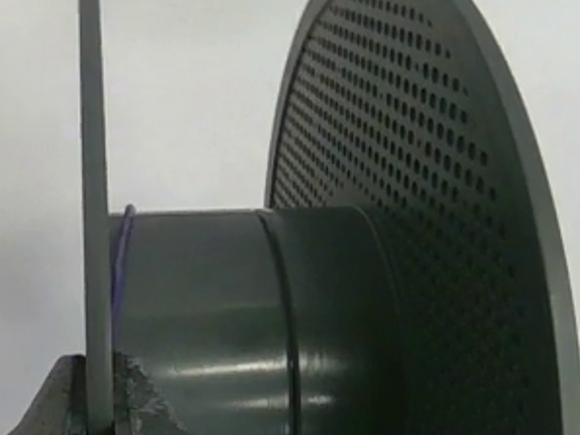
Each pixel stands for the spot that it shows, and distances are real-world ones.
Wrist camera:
Measured point to point, point <245, 6> and point <383, 381> are 0.342 m apart.
Of point <188, 326> and point <53, 416>, nearest the camera position is point <53, 416>.
Point <24, 53> sits 0.437 m from the camera.
The estimated depth of point <245, 6> from the camera is 0.480 m.
Along the camera's viewing axis, point <264, 322> is 0.180 m out.
